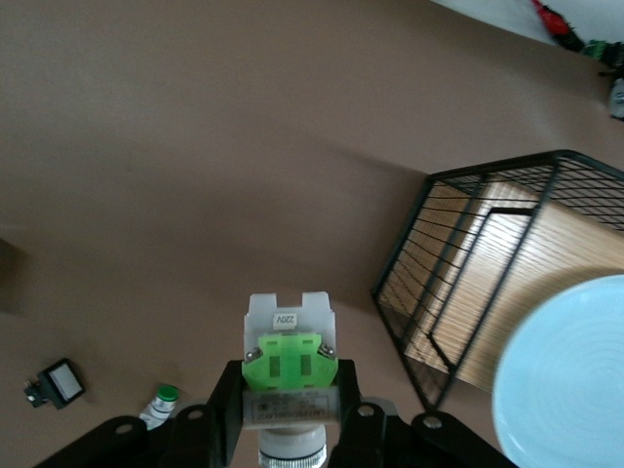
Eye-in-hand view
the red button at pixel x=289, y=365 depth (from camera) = 14.5 centimetres
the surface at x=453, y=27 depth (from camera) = 41.1 centimetres
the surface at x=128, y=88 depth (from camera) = 42.7 centimetres
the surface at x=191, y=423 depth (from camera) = 11.1 centimetres
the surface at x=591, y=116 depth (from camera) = 41.9 centimetres
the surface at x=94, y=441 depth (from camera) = 10.2 centimetres
